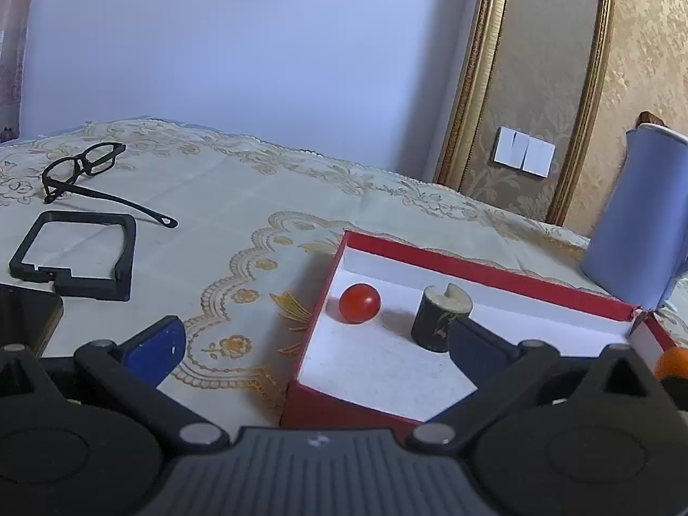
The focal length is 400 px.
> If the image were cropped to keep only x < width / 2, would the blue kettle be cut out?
yes
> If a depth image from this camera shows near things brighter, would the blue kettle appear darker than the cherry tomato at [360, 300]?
yes
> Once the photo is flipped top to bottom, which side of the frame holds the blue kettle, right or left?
right
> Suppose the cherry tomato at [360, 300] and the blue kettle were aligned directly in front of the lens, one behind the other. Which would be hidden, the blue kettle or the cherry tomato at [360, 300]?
the blue kettle
